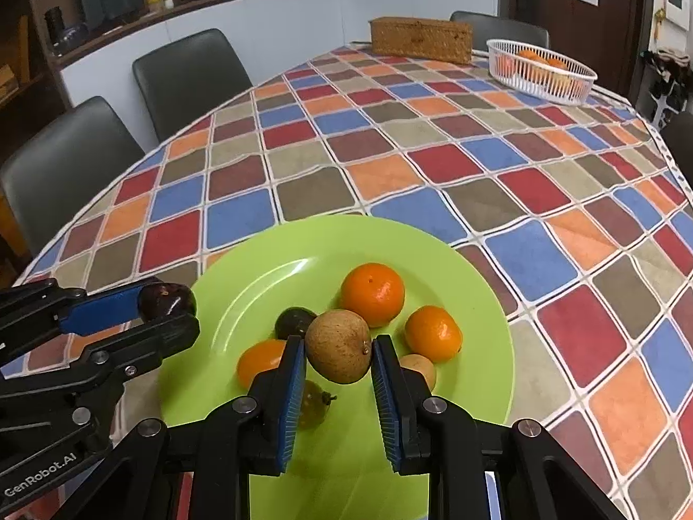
distance from the orange located at [372, 290] to the green plate located at [337, 490] is roughly 4.5 in
Edge to edge, the brown fruit located at [337, 340] spans 0.9 in.
The orange located at [372, 290] and the brown fruit located at [337, 340] differ in depth, and the closer of them is the brown fruit.
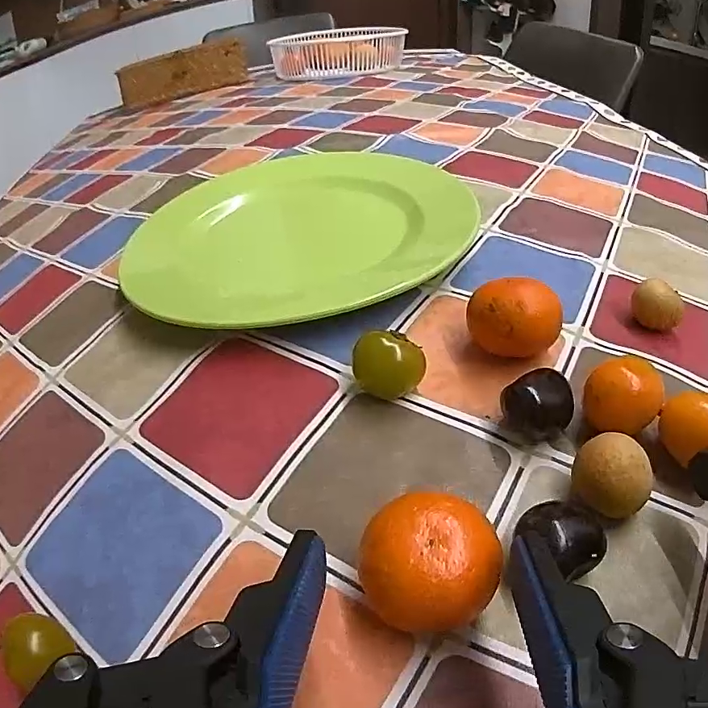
distance from the green plate located at [299, 238] to the wicker box located at [218, 63] is roughly 29.8 in
Edge to edge, the green fruit located at [389, 365] spans 1.1 in.
The green plate and the wicker box located at [218, 63] differ in depth, and the closer of them is the green plate.
